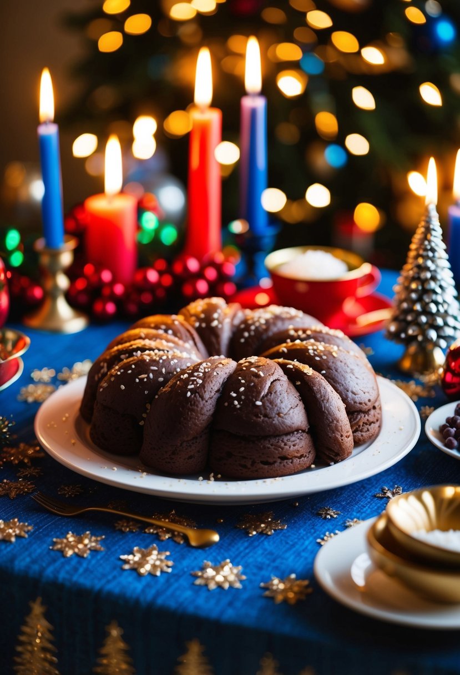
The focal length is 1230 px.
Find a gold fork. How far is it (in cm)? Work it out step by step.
Position in the image: (76, 511)
Edges: (31, 497), (218, 539)
Span in the image = √((218 − 31)² + (539 − 497)²) = 192 px
Physical span ≈ 14.7 cm
Distance = focal length × physical span / span in the image = 1230 × 14.7 / 192 = 94.2 cm
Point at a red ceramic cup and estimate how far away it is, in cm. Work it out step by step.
Position in the image: (322, 288)
Edges: (273, 281), (378, 283)
Span in the image = √((378 − 273)² + (283 − 281)²) = 105 px
Physical span ≈ 10.9 cm
Distance = focal length × physical span / span in the image = 1230 × 10.9 / 105 = 127.7 cm
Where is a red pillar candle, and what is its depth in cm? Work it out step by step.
Position in the image: (203, 166)
Edges: (202, 258), (206, 47)
Span in the image = √((206 − 202)² + (258 − 47)²) = 211 px
Physical span ≈ 24.1 cm
Distance = focal length × physical span / span in the image = 1230 × 24.1 / 211 = 140.5 cm
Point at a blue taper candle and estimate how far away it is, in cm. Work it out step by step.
Position in the image: (253, 144)
Edges: (253, 37), (254, 234)
Span in the image = √((254 − 253)² + (234 − 37)²) = 197 px
Physical span ≈ 22.1 cm
Distance = focal length × physical span / span in the image = 1230 × 22.1 / 197 = 138.0 cm
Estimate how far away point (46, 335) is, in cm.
132.2
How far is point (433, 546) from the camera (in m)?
0.848
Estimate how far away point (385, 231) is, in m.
1.890
